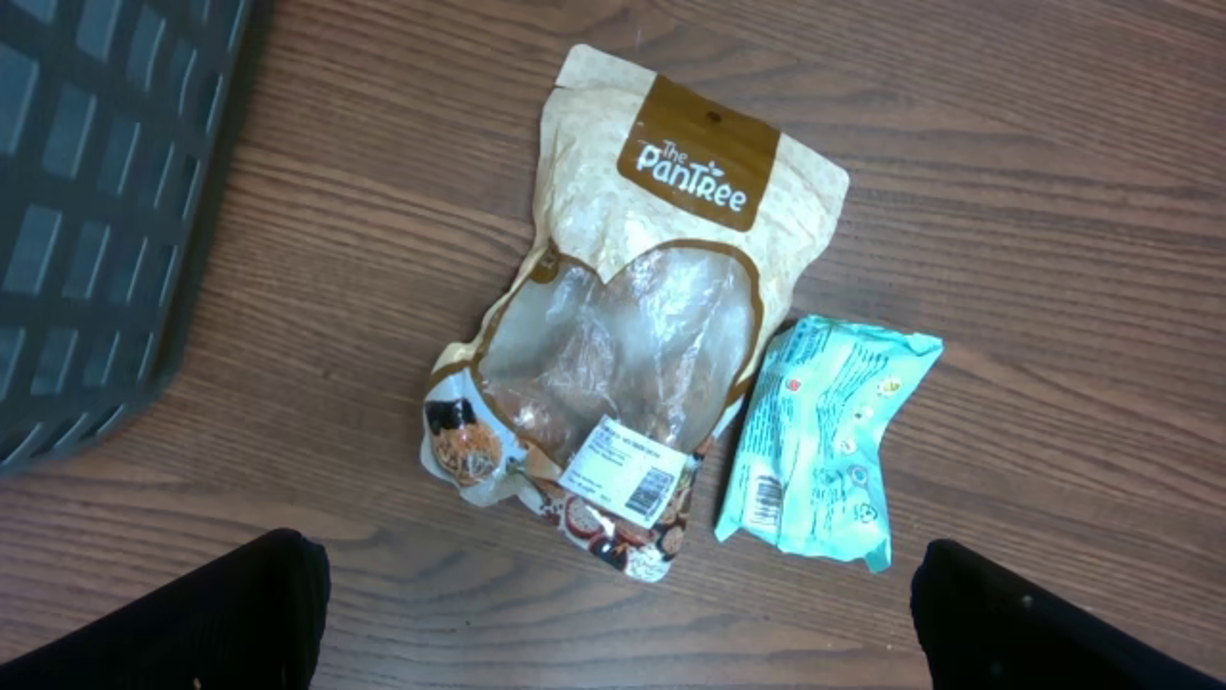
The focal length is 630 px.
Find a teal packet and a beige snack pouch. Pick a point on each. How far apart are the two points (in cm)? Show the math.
Teal packet: at (845, 370), depth: about 28.5 cm
Beige snack pouch: at (581, 405), depth: about 27.4 cm
Offset across the image: about 12.1 cm
Depth offset = 28.5 - 27.4 = 1.1 cm
Straight-line distance = sqrt(offset across the image^2 + depth offset^2) = sqrt(12.1^2 + 1.1^2) = 12.1 cm
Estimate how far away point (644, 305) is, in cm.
27.8
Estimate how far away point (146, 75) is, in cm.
20.5
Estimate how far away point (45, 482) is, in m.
0.289
